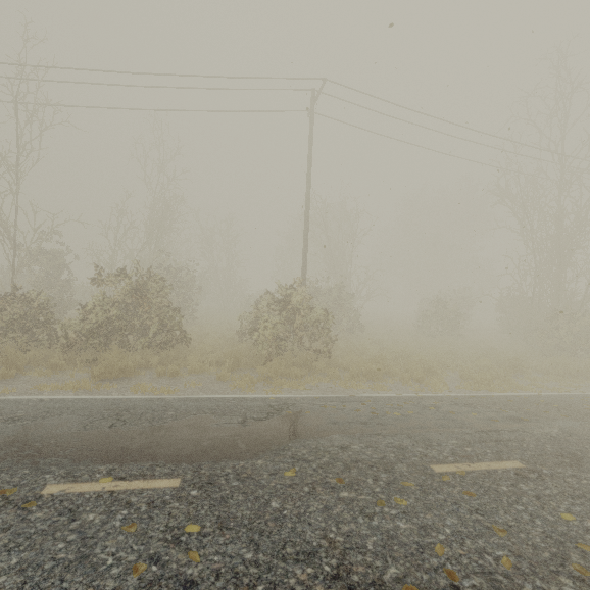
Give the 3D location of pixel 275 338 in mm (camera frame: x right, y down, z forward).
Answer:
(-696, 1547, 11302)

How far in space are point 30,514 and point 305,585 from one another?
289 cm

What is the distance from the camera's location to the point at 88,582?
2.60 m

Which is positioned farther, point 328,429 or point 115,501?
point 328,429

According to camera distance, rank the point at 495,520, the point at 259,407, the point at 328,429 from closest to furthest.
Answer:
the point at 495,520
the point at 328,429
the point at 259,407

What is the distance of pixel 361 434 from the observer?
5712mm

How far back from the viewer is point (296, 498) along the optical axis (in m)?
3.81

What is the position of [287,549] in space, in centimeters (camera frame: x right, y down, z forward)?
(-7, 244, 306)

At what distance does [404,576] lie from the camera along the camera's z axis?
285 centimetres

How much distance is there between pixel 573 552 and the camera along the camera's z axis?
10.7 feet

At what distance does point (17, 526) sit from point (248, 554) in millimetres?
2306

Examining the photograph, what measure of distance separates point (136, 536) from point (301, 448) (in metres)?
2.55

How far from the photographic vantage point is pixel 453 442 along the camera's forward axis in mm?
5585

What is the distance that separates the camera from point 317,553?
3.03m

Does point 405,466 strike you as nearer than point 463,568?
No

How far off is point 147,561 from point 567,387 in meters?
13.2

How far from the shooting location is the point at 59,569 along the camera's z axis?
2.70 metres

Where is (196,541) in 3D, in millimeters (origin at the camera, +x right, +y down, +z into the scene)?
(-952, 2391, 3085)

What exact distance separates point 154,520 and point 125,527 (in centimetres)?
28

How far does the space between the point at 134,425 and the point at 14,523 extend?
243 cm

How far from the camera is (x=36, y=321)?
38.7 feet

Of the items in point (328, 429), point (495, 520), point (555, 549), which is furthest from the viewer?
point (328, 429)

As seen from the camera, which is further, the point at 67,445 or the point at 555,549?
the point at 67,445
